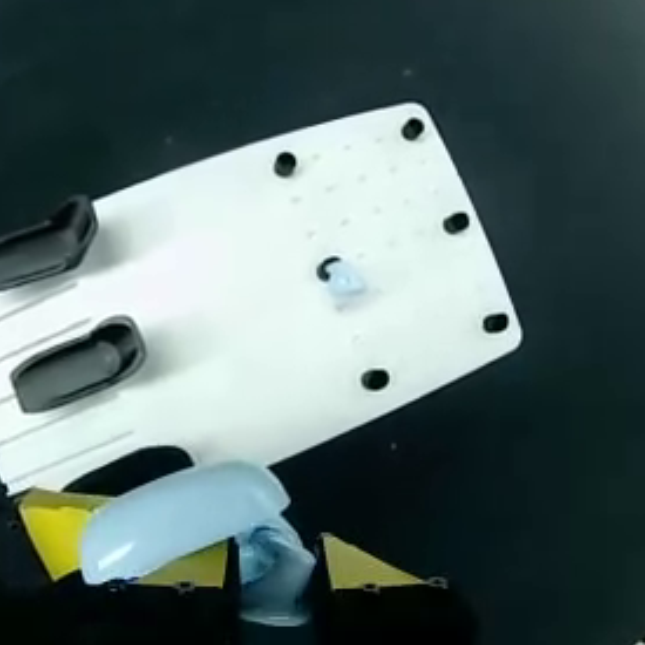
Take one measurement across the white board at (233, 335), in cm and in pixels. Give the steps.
Real size ≈ 15.8 cm
Opposite edges: (173, 173), (280, 459)
Size in pixels = √((280 - 173)² + (459 - 173)²) = 305 px
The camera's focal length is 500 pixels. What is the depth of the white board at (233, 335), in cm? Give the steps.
Distance = focal length × real size / size in pixels = 500 × 15.8 / 305 = 25.9 cm
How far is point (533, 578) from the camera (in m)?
0.277
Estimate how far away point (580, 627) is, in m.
0.284
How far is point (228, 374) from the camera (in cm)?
24.4
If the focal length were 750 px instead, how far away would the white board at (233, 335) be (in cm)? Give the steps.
Distance = focal length × real size / size in pixels = 750 × 15.8 / 305 = 38.9 cm
